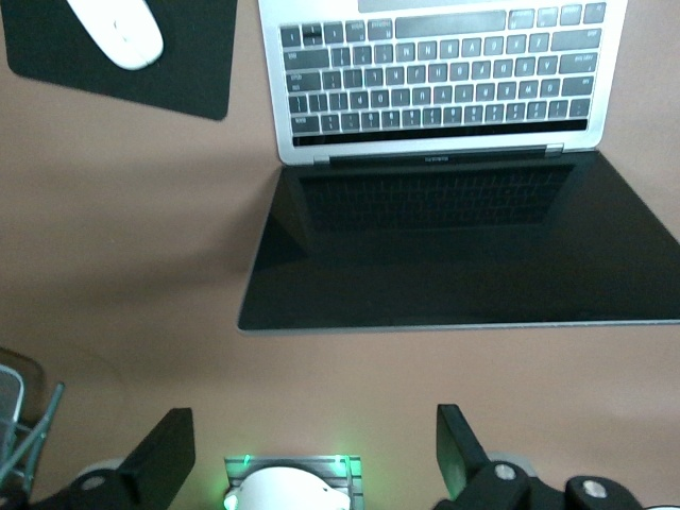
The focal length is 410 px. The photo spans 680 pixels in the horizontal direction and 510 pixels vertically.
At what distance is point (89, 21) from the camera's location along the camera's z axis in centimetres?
34.6

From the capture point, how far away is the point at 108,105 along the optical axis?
1.300ft

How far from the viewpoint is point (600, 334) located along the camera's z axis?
471mm

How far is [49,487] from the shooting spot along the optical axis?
0.642m

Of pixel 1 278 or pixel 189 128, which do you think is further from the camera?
pixel 1 278

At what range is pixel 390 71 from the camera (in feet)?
1.197

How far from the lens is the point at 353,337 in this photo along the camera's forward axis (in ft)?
1.614

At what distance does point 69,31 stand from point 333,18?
240 mm

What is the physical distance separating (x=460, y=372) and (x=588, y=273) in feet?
0.891

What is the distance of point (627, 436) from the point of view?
52.9 cm

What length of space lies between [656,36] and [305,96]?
30.4cm

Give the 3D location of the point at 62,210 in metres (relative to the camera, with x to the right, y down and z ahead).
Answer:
(-0.307, -0.053, 0.445)

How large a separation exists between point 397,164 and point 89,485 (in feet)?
1.145

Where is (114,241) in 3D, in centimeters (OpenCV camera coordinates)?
(-25.6, -2.0, 45.7)

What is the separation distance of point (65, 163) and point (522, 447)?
647 mm

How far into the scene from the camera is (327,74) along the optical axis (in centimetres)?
36.9

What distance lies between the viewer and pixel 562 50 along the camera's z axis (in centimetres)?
35.1

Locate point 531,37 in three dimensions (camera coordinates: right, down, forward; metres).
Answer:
(0.160, -0.189, 0.347)

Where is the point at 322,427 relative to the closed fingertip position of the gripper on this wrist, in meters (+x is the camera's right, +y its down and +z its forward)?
(-0.018, 0.165, 0.391)

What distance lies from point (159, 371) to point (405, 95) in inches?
17.54

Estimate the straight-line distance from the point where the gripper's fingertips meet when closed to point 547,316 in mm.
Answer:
155

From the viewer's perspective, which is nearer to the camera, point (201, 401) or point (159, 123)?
point (159, 123)

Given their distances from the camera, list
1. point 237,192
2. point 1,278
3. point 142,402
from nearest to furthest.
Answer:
point 237,192 → point 1,278 → point 142,402

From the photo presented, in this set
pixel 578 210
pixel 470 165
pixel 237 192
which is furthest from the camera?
pixel 237 192

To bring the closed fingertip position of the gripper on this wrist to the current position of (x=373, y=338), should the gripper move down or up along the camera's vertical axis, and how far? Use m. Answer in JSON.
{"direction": "down", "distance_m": 0.032}

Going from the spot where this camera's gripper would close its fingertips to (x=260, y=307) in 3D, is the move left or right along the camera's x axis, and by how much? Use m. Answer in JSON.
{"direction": "left", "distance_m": 0.043}

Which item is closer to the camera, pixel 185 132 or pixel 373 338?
pixel 185 132
